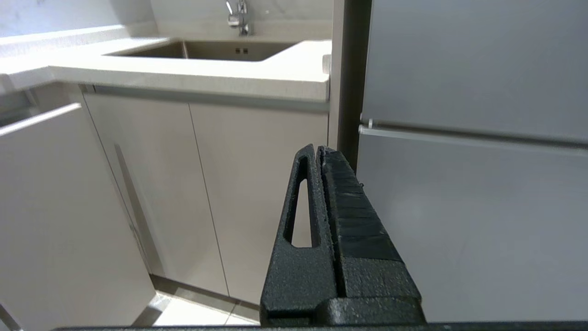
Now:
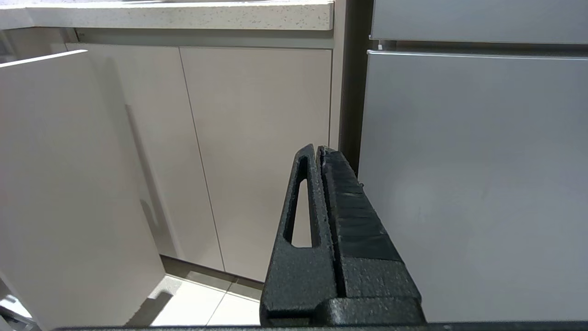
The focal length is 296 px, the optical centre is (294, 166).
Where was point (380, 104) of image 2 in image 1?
[371, 172]
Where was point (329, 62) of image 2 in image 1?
[326, 124]
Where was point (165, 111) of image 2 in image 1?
[174, 157]
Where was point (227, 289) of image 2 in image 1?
[230, 311]
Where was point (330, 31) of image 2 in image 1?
[327, 102]
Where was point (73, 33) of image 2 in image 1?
[90, 86]
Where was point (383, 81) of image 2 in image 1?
[373, 154]
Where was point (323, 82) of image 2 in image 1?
[321, 141]
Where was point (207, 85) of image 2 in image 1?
[215, 137]
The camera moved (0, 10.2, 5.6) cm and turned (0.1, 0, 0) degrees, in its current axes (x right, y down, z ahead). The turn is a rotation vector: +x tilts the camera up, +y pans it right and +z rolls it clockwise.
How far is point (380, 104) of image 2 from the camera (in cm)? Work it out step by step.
Same point in image 1: (371, 172)
Lens distortion: small
Without the rotation = (371, 172) rotated by (-0.1, 0, 0) degrees = (371, 173)
Disparity in y = 173 − 104 = 69 px
Pixels from centre = 173 − 166 = 7 px
Depth = (focal length × move down − pixels from centre × move ahead) ÷ disparity = (296 × 10.2 − 7 × 5.6) ÷ 69 = (3019.2 − 39.2) ÷ 69 = 2980 ÷ 69 = 43.2 cm
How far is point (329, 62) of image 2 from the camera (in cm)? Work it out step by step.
Same point in image 1: (326, 124)
Lens distortion: small
Without the rotation = (326, 124) rotated by (-0.1, 0, 0) degrees = (326, 125)
Disparity in y = 125 − 62 = 63 px
Pixels from centre = 125 − 166 = -41 px
Depth = (focal length × move down − pixels from centre × move ahead) ÷ disparity = (296 × 10.2 − (-41) × 5.6) ÷ 63 = (3019.2 − (-229.6)) ÷ 63 = 3248.8 ÷ 63 = 51.6 cm
